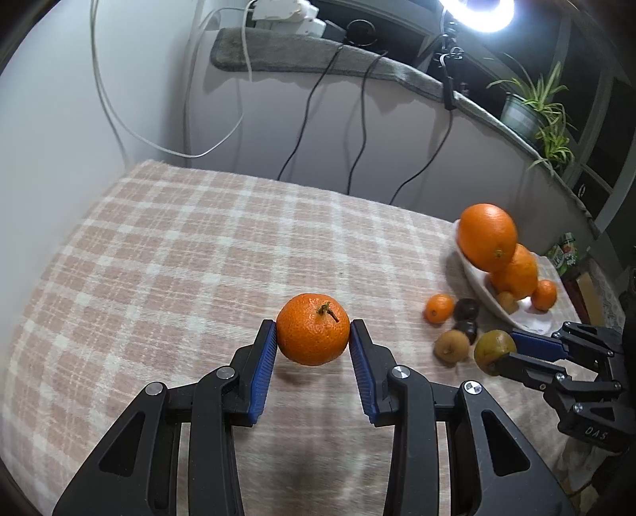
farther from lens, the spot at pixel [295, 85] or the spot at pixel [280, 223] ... spot at pixel [295, 85]
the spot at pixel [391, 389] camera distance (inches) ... 3
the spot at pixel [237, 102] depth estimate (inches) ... 14
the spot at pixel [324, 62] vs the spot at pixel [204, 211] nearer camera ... spot at pixel [204, 211]
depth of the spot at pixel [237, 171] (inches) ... 18
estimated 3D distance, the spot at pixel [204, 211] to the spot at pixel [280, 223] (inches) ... 3
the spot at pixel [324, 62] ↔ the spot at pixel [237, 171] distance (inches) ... 11
